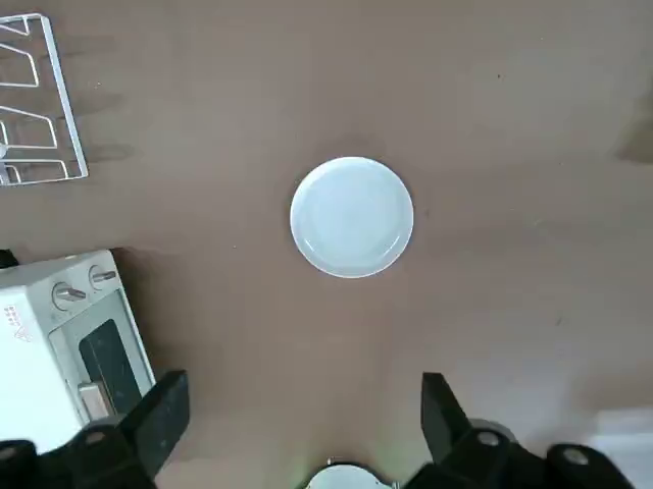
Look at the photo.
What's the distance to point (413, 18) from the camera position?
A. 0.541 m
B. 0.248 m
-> A
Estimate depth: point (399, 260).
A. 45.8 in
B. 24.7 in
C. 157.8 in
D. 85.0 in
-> B
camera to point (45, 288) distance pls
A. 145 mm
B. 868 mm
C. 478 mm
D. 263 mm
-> C
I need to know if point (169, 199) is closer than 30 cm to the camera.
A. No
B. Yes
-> A
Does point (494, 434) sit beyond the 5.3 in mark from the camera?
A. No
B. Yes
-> A
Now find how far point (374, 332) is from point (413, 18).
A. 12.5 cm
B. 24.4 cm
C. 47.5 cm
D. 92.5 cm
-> C
